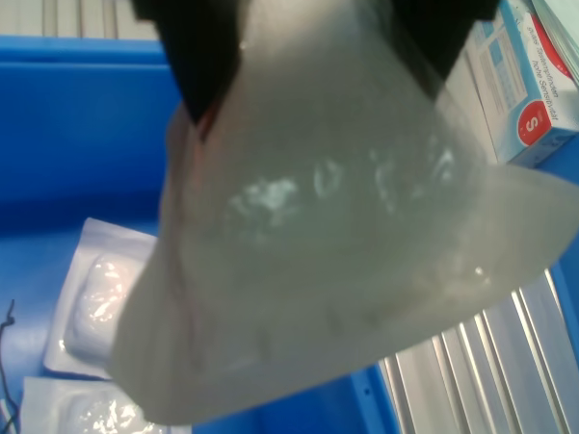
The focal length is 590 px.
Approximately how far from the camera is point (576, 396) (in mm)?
421

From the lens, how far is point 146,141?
0.317 meters

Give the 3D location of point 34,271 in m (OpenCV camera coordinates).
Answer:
(-0.139, 0.030, 0.323)

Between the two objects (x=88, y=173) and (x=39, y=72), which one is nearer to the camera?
(x=39, y=72)

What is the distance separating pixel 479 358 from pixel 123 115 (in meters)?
0.282

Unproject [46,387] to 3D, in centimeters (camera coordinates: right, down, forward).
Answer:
(-12.0, 8.4, 29.3)

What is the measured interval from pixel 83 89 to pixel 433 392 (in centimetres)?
27.6

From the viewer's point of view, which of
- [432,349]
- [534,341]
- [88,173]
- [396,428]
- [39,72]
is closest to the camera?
[396,428]

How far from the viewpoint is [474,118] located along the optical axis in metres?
0.519

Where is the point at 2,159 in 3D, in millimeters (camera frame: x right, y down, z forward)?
(-143, -29, 296)

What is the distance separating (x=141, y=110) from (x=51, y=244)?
101 millimetres

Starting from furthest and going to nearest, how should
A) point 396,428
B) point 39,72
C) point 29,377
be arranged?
point 29,377 → point 39,72 → point 396,428

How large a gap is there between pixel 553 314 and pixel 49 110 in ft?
1.231

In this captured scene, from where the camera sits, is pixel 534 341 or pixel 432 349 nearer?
pixel 432 349

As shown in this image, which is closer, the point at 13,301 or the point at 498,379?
the point at 13,301

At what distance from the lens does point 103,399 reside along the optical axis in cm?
28.3

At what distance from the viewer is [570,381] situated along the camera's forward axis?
0.424 m

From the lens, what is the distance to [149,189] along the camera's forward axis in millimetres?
364

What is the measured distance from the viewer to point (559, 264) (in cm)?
46.7

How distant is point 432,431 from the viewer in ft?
1.203

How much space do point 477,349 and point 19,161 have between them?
311 mm

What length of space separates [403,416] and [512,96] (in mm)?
286

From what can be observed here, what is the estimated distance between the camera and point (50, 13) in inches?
15.98
